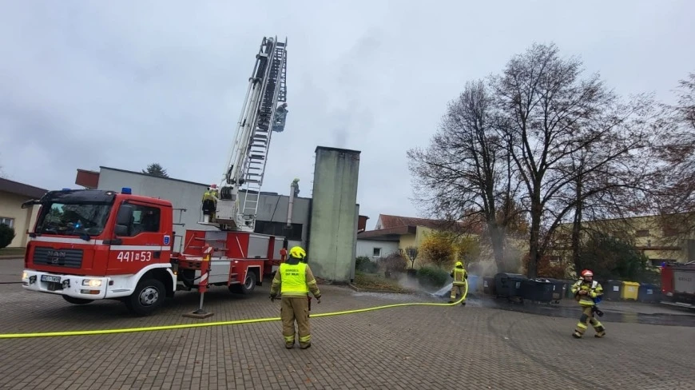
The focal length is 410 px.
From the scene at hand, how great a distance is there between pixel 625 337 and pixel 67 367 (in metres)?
11.7

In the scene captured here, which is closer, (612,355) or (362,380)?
(362,380)

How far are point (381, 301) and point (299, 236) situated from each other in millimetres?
7631

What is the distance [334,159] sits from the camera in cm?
1934

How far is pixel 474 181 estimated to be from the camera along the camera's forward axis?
2114cm

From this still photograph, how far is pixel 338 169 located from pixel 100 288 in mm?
13078

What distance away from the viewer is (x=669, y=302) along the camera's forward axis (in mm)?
22094

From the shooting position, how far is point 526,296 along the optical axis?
17.2 m

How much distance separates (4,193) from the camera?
2220 cm

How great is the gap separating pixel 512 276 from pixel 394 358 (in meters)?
13.0

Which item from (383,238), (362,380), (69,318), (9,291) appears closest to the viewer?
(362,380)

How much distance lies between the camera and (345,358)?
607 centimetres

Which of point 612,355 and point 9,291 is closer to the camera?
point 612,355

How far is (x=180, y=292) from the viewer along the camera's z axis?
12117 millimetres

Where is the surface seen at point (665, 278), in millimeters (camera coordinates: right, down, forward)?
(16592, 4351, 21125)

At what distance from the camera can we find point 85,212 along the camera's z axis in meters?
7.70

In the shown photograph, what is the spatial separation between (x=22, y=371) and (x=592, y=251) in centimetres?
2296

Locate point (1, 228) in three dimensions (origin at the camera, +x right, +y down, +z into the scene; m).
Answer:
(-15.84, 1.56, 18.58)

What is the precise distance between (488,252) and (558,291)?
577 centimetres

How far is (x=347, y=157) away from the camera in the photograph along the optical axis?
19.4 metres

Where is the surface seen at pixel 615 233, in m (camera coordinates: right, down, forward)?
(13.01, 1.88, 19.67)

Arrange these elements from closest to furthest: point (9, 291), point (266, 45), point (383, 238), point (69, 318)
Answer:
point (69, 318) < point (9, 291) < point (266, 45) < point (383, 238)

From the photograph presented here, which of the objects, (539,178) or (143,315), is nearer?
(143,315)
